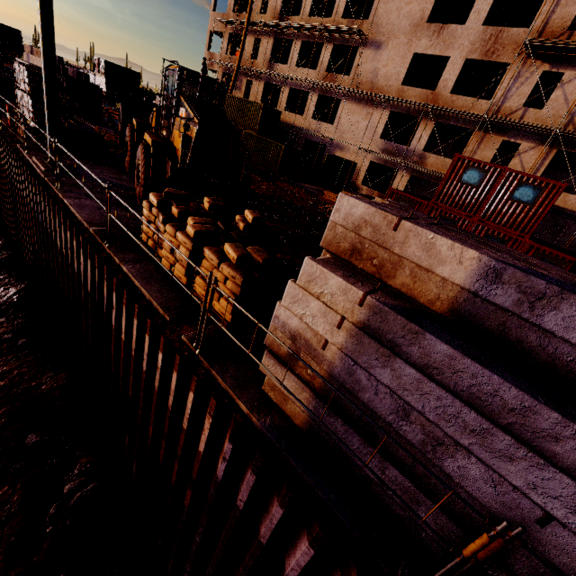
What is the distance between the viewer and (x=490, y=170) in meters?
14.2

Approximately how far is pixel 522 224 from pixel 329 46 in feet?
79.8

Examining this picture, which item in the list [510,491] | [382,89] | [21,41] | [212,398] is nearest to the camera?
[510,491]

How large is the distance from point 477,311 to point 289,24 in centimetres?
3462

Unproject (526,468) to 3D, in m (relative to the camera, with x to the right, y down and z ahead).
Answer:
(1.94, 1.47, 2.34)

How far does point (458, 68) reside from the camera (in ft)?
67.9

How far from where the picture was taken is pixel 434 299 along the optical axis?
10.5 feet

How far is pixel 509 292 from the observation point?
2729 millimetres

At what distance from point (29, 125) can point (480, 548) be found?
61.1 ft

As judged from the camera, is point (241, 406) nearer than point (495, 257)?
No

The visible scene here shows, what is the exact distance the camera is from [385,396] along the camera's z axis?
10.1 feet

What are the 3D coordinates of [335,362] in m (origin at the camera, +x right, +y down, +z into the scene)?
(0.56, 0.89, 3.43)

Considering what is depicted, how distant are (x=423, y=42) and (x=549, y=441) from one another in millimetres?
29009

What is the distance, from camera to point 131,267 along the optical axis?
245 inches

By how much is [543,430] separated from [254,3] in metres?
40.6

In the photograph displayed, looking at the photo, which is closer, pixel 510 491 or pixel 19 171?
pixel 510 491

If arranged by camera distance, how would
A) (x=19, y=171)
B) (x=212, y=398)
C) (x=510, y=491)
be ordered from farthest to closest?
(x=19, y=171) > (x=212, y=398) > (x=510, y=491)

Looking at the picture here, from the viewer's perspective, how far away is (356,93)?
995 inches

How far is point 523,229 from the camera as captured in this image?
13.7 meters

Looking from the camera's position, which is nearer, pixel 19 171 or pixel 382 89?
pixel 19 171

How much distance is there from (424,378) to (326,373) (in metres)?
1.17

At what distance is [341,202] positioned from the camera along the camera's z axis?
3.71m

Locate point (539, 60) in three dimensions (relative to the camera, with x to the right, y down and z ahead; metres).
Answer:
(15.72, -14.20, 18.00)
